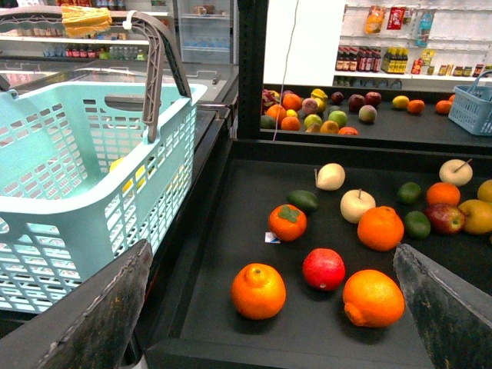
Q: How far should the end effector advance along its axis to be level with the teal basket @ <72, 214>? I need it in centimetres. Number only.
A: 10.3
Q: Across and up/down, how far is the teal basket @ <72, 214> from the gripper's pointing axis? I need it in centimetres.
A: left by 13.3; down by 5.7
